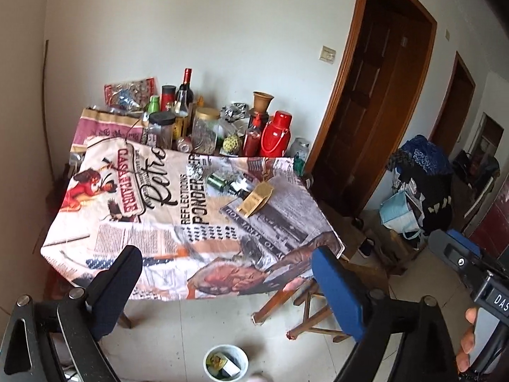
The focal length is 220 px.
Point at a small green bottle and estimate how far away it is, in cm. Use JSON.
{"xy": [219, 182], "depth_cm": 62.0}
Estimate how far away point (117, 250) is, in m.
0.42
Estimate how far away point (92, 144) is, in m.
0.60
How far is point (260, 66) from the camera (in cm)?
91.7
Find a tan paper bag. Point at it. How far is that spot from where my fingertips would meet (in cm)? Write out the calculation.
Where the fingertips would meet: at (226, 244), depth: about 13.1 cm
Tan paper bag: at (256, 198), depth: about 58.9 cm
Ahead = object depth - fingertip depth = 58.9 - 13.1 = 45.8 cm
Right of the fingertips: about 8.2 cm
Down from the fingertips: about -0.5 cm
Total distance = sqrt(ahead^2 + right^2 + down^2) = sqrt(45.8^2 + 8.2^2 + (-0.5)^2) = 46.5 cm
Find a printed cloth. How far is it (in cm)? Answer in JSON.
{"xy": [155, 217], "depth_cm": 51.5}
